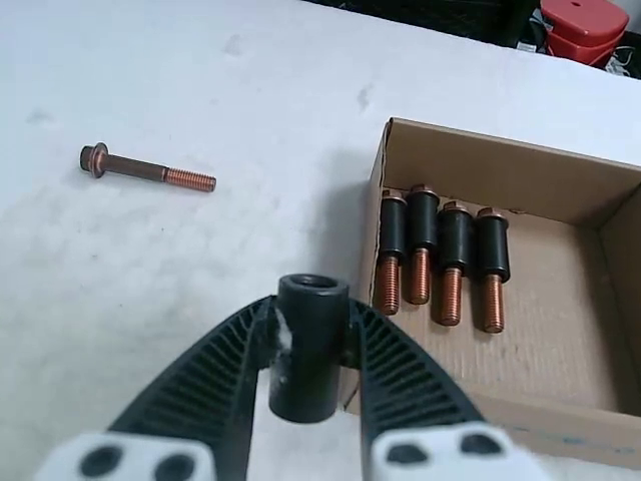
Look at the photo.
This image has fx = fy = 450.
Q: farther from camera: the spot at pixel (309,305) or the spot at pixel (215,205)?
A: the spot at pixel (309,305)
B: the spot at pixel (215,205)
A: B
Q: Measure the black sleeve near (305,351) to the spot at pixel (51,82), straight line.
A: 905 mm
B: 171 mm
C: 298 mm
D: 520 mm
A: C
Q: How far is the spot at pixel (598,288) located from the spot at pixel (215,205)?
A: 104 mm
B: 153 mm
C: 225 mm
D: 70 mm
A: C
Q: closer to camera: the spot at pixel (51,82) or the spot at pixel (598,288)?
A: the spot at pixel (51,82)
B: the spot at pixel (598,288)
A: B
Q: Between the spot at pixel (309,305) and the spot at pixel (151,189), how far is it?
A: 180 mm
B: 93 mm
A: A
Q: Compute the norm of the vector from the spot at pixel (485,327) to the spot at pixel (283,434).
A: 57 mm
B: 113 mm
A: B
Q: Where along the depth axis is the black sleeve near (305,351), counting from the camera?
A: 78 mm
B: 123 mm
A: B
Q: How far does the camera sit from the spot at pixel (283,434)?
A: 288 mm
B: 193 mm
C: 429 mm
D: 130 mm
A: B
